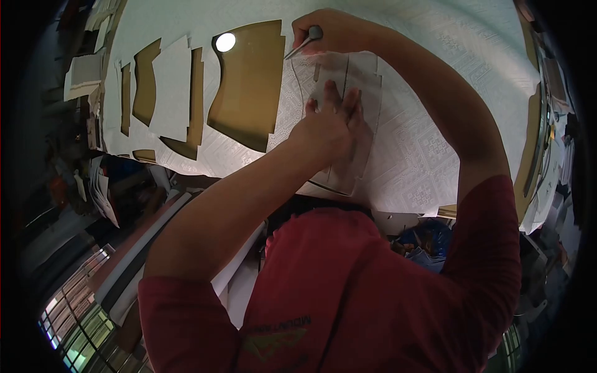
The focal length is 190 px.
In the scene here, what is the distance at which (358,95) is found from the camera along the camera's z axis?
30.0 cm

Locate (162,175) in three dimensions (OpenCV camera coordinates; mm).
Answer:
(-1451, -73, 1713)

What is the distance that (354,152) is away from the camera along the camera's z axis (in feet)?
1.135

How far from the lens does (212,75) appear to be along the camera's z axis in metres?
0.346

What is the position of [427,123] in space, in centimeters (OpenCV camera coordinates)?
(25.7, -11.3, 29.2)

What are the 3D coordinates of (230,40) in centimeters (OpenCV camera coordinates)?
(-68.0, -148.1, 150.2)

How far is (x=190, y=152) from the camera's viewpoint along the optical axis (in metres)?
0.425

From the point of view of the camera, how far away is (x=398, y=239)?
4.376 feet

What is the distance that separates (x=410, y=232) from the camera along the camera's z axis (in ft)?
4.239

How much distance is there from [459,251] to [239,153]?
43.4cm

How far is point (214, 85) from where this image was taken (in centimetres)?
35.4

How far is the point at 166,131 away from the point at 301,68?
389 millimetres

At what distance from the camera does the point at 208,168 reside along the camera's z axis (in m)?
0.437

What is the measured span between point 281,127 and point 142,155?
503 millimetres

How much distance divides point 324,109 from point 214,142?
26.3cm

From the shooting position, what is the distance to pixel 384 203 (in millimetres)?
372

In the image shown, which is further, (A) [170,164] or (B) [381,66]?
(A) [170,164]

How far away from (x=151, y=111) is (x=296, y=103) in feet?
1.407

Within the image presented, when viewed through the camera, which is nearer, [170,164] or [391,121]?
[391,121]

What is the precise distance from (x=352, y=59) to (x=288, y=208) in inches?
16.28
